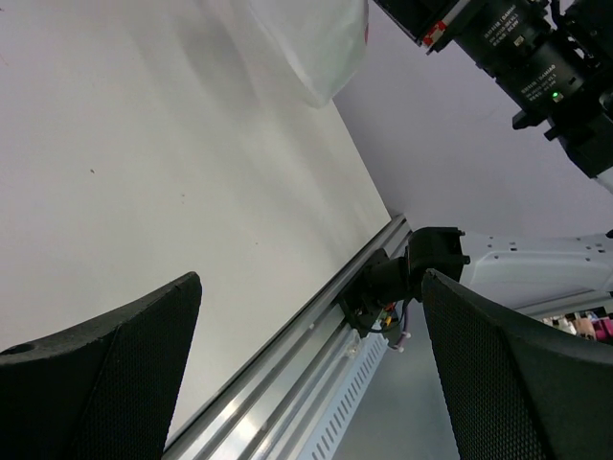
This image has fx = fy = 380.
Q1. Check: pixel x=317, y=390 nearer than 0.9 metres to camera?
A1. yes

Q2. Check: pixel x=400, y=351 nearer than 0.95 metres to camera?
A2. yes

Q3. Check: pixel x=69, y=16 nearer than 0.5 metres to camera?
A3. yes

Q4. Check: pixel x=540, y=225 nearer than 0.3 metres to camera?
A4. no

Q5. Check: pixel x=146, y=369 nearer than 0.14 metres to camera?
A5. yes

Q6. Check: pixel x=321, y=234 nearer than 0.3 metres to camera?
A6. no

